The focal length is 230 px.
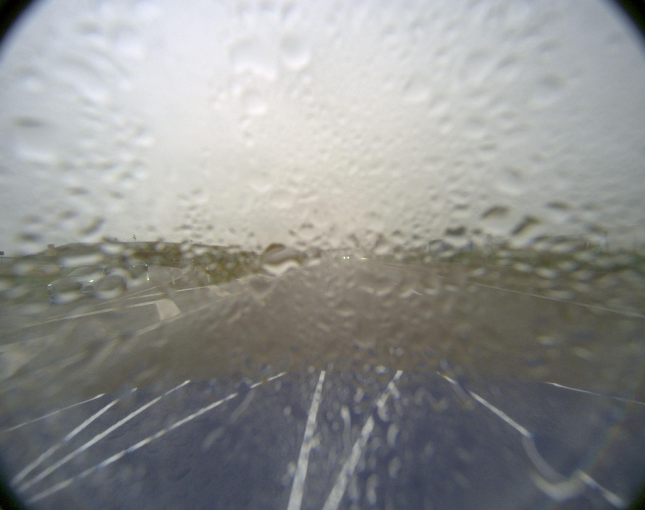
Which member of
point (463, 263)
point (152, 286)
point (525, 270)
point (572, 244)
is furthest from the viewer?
point (572, 244)

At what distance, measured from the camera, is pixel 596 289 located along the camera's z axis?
275 inches

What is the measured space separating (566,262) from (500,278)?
8.59 feet

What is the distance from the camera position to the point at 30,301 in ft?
41.3

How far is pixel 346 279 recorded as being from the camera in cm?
1549

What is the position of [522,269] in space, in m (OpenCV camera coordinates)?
(8.67, 0.51, 9.87)

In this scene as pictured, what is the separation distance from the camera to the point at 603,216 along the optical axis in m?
1.88

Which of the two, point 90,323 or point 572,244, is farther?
point 572,244

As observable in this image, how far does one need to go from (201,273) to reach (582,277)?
27510mm

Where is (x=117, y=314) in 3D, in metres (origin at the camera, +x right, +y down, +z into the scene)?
(-6.46, 1.79, 7.11)

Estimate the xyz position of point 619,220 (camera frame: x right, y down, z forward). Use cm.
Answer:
(226, -29, 173)

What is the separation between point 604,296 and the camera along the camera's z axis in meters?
6.74

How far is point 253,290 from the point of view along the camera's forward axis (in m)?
11.5

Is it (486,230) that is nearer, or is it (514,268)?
(514,268)

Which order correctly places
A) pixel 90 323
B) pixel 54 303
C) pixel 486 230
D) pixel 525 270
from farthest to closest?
pixel 486 230 > pixel 54 303 > pixel 525 270 > pixel 90 323

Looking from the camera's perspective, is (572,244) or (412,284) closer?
(412,284)

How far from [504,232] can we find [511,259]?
73.9 feet

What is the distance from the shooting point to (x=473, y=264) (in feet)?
43.8

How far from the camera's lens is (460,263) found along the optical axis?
15.0 m

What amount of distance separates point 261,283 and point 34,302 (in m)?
12.4

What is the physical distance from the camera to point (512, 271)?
10259mm

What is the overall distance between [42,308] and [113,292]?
11.7 feet

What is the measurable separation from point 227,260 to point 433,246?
4661 centimetres
